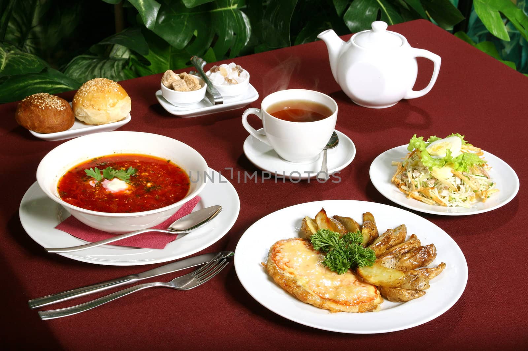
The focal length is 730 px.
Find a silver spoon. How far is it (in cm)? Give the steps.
Location: (173, 228)
Edge pixels: (47, 250), (218, 213)
Apparent size = sqrt((218 - 47)**2 + (250 - 213)**2) = 175 px
Actual size ~ 19.6 cm
Distance = focal length * actual size / apparent size = 730 * 19.6 / 175 = 81.8 cm
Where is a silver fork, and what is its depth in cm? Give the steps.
Location: (173, 284)
Edge pixels: (42, 318), (228, 262)
Apparent size = sqrt((228 - 42)**2 + (318 - 262)**2) = 194 px
Actual size ~ 20.6 cm
Distance = focal length * actual size / apparent size = 730 * 20.6 / 194 = 77.5 cm
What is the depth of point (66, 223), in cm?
81.6
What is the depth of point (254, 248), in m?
0.785
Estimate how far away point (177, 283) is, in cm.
77.3
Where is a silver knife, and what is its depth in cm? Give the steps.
Location: (125, 279)
Edge pixels: (29, 305), (233, 252)
Apparent size = sqrt((233 - 29)**2 + (305 - 252)**2) = 211 px
Actual size ~ 22.0 cm
Distance = focal length * actual size / apparent size = 730 * 22.0 / 211 = 76.1 cm
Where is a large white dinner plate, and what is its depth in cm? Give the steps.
Location: (345, 320)
Edge pixels: (234, 256), (466, 282)
Apparent size = sqrt((466 - 234)**2 + (282 - 256)**2) = 233 px
Actual size ~ 23.9 cm
Distance = focal length * actual size / apparent size = 730 * 23.9 / 233 = 74.9 cm
